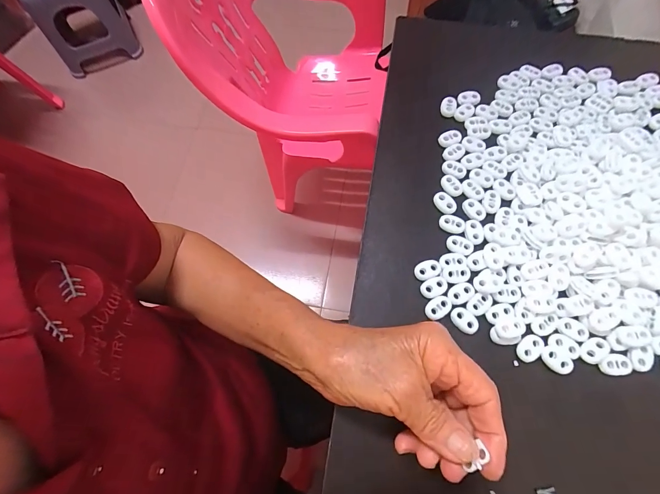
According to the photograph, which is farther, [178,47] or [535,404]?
[178,47]

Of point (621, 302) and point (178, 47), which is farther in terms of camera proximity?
point (178, 47)

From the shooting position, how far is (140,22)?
160.7 centimetres

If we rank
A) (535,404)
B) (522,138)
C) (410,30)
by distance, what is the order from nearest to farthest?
1. (535,404)
2. (522,138)
3. (410,30)

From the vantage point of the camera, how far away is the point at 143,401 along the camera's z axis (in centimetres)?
22.6

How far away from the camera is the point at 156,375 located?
0.245m

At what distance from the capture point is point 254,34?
88.1 centimetres

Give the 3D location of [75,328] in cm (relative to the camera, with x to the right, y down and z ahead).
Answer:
(-15.4, 4.9, 20.0)

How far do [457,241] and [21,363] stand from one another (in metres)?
0.290

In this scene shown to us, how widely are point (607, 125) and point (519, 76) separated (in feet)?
0.316

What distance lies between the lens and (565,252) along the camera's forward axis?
10.60 inches

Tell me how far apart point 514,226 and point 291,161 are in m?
0.766

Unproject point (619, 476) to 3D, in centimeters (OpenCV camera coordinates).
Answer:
(19.9, 15.8, 22.7)

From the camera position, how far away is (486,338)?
0.259 m

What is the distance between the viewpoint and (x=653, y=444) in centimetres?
23.2

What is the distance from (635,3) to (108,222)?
79.2cm

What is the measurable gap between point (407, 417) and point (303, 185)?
1028 millimetres

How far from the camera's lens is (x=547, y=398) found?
243mm

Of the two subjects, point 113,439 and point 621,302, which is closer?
point 113,439

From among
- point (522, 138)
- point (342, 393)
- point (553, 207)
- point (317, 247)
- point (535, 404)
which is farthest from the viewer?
point (317, 247)

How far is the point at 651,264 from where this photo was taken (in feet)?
0.841

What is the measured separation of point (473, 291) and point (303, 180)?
0.947m

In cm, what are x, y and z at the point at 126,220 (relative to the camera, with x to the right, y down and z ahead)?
(-16.2, -2.1, 26.1)
